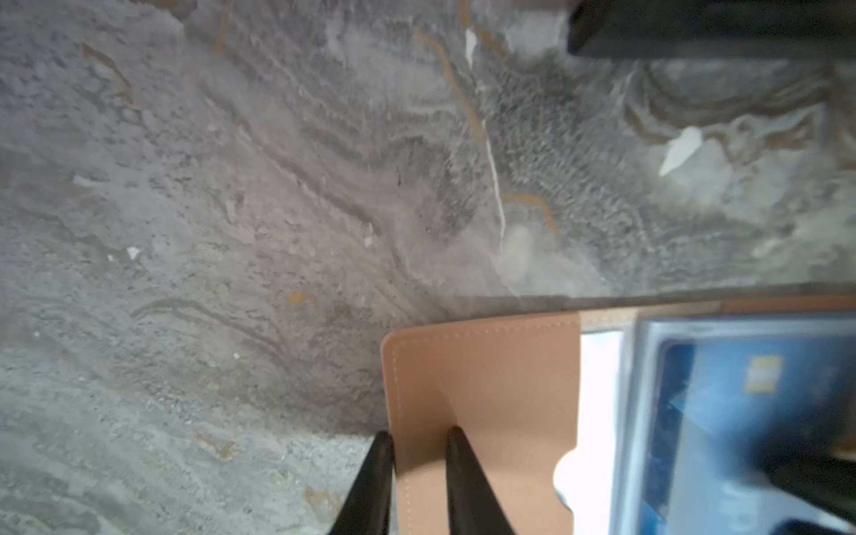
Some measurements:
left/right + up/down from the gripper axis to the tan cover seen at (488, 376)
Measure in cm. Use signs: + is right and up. (2.2, 2.1)
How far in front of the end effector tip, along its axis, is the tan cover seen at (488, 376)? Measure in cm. 0.8
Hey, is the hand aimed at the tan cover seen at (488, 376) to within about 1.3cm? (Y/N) N
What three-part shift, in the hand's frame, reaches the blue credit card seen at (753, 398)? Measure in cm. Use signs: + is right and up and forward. (10.0, 1.8, 0.2)
